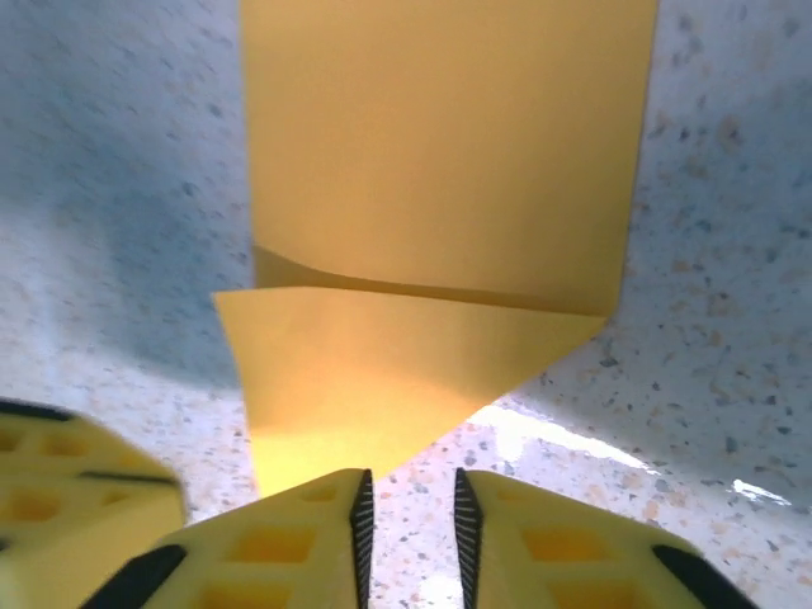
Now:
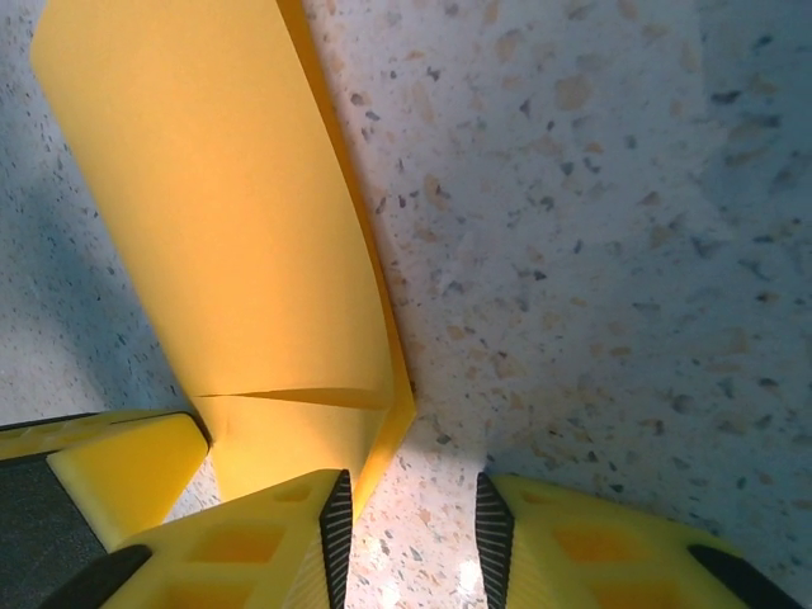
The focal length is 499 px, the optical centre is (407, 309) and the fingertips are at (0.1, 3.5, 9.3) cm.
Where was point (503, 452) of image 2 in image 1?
[673, 384]
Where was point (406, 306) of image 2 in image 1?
[635, 232]
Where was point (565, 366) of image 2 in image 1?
[786, 317]
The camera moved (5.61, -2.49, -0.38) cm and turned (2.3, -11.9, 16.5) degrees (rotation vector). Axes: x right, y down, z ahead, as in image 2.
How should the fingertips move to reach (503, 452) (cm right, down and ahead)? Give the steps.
Match in image 1: (673, 384)
Lens distortion: small
With the camera's turn undone = (673, 384) rotated by (-2.3, 11.9, -16.5) degrees = (841, 310)
Disparity in x = 841 − 503 = 338 px
Pixels from centre = 841 − 407 = 434 px
Depth = (focal length × move right − pixels from centre × move ahead) / disparity = (499 × 5.61 − 434 × (-0.38)) / 338 = (2799.39 − (-164.92)) / 338 = 2964.31 / 338 = 8.8 cm
Right of the camera = (x − centre x) × depth / focal length = (503 − 407) × 8.8 / 499 = 1.7 cm
Down from the camera = (y − centre y) × depth / focal length = (452 − 309) × 8.8 / 499 = 2.5 cm
From the fingertips = (right, down, depth) − fingertips = (1.7, 2.5, 8.8) − (0.1, 3.5, 9.3) = (1.6, -1.0, -0.5) cm
Between the fingers? maybe
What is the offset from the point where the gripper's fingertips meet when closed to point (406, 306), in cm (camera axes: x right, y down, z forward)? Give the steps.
Match in image 1: (635, 232)
Lens distortion: small
With the camera's turn undone = (635, 232) rotated by (-2.3, 11.9, -16.5) degrees = (737, 160)
Disparity in x = 737 − 406 = 331 px
Pixels from centre = 737 − 407 = 330 px
Depth = (focal length × move right − pixels from centre × move ahead) / disparity = (499 × 5.61 − 330 × (-0.38)) / 331 = (2799.39 − (-125.4)) / 331 = 2924.79 / 331 = 8.8 cm
Right of the camera = (x − centre x) × depth / focal length = (406 − 407) × 8.8 / 499 = 0.0 cm
Down from the camera = (y − centre y) × depth / focal length = (306 − 309) × 8.8 / 499 = -0.1 cm
From the fingertips = (right, down, depth) − fingertips = (0.0, -0.1, 8.8) − (0.1, 3.5, 9.3) = (-0.1, -3.6, -0.5) cm
Between the fingers? no
